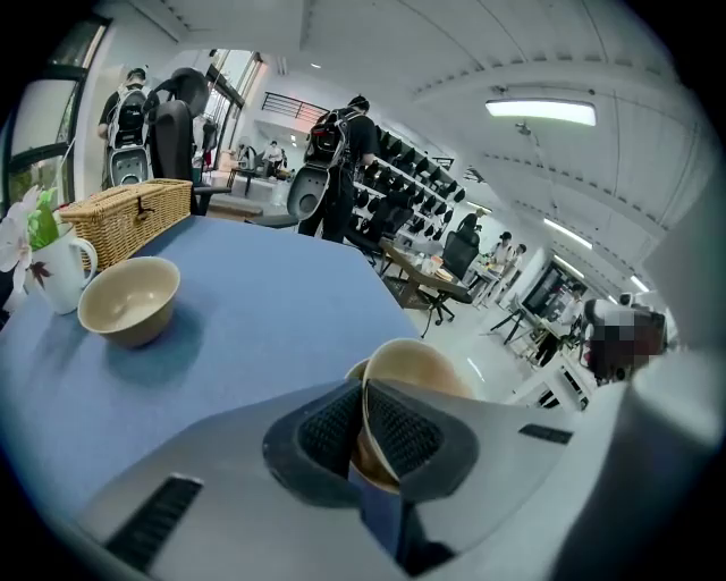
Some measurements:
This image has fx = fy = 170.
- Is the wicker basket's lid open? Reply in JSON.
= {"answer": "no"}
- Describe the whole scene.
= A gripper with dark, textured fingers holds a beige bowl by a blue tabletop, where another bowl, a wicker basket and a white mug with flowers also sit. Behind the table is a bright room with office chairs, desks and shelves of dark items. Several people are about, including some wearing backpack-like gear.
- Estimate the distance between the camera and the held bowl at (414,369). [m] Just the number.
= 0.141
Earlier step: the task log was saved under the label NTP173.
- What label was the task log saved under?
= NTP173
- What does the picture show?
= A wide-angle view from a gripper holding a bowl at a blue table, with people and office chairs in a large room behind.
